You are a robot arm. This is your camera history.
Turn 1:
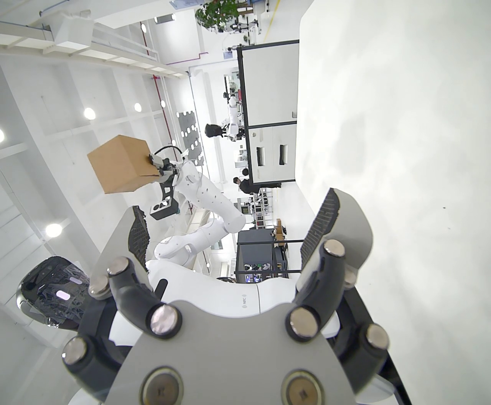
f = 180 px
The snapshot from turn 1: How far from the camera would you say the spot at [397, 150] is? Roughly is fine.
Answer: 235 mm.
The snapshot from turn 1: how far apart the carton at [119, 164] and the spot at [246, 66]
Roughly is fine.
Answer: 816 mm.
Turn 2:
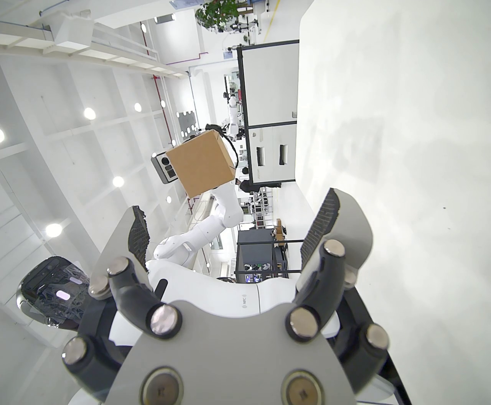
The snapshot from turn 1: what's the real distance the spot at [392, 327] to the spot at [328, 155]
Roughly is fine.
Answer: 370 mm.
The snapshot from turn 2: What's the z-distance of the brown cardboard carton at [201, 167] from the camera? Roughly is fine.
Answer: 278 mm.
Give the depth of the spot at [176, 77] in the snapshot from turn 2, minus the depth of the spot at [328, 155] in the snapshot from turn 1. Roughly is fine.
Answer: 5961 mm.
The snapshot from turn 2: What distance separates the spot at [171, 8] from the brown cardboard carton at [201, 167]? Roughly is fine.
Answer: 4237 mm.
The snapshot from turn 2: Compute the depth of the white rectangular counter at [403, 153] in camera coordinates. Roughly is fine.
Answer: 225 mm.
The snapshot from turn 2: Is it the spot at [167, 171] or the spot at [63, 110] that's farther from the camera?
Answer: The spot at [63, 110].
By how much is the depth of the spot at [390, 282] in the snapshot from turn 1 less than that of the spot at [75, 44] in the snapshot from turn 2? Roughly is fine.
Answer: 2390 mm.
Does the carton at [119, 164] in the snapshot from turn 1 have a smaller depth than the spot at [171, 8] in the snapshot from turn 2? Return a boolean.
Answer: True
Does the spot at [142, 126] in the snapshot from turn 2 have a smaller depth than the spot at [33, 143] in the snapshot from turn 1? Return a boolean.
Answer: False
